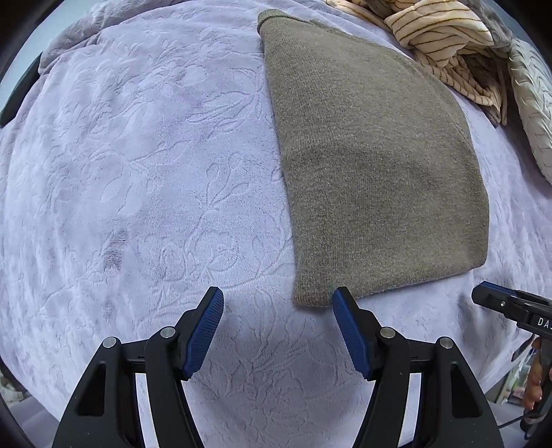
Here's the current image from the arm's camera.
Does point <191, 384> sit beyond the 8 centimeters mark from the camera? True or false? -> True
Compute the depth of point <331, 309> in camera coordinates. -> 14.6 centimeters
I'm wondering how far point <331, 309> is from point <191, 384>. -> 12.8 centimeters
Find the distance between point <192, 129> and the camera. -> 16.0 centimeters
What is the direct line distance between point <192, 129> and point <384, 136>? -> 16.3 centimeters
